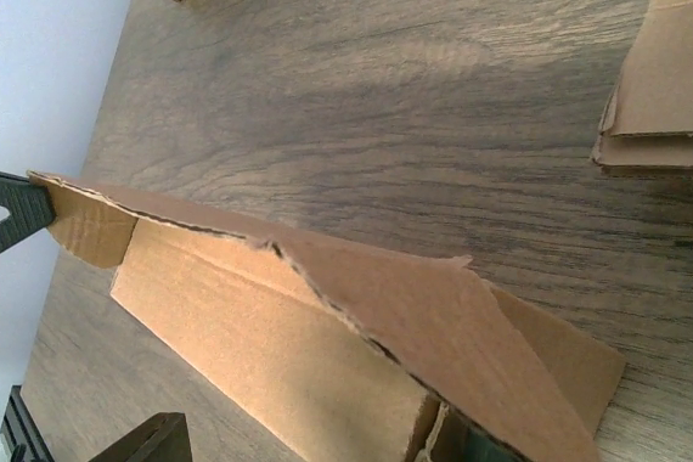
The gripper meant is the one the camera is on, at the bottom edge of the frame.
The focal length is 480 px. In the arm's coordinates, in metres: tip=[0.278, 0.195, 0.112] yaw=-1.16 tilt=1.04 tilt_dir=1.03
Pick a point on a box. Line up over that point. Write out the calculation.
Box: at (317, 366)
Where the gripper would land: (348, 441)
Gap right in the picture ≈ -0.009 m
Gap up in the picture ≈ 0.017 m
Picture right, in the arm's axes = (cos(yaw), sin(yaw)) = (cos(-1.16), sin(-1.16)) = (0.399, -0.917)
Picture up, in the arm's axes = (-sin(yaw), cos(yaw)) = (0.917, 0.399)
Move = gap right * picture right + gap up * picture up = -0.009 * (0.399, -0.917) + 0.017 * (0.917, 0.399) = (0.012, 0.015) m
Target = tip + move = (0.278, 0.195) + (0.012, 0.015) = (0.290, 0.210) m
Distance to move = sqrt(0.012^2 + 0.015^2) = 0.019 m
Already lined up (within 0.02 m)? 0.019 < 0.02, so yes
